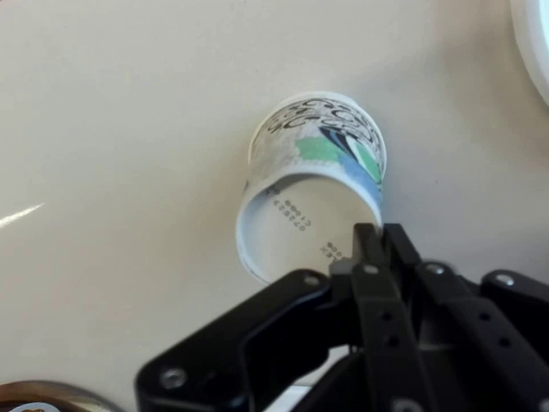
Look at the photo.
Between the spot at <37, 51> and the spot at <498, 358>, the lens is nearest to the spot at <498, 358>.
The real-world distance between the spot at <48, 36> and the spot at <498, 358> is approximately 303mm.
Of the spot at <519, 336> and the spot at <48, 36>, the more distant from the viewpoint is the spot at <48, 36>.
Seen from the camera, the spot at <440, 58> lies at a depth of 256mm.
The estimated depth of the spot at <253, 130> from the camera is 284mm.
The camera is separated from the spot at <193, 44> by 268mm.
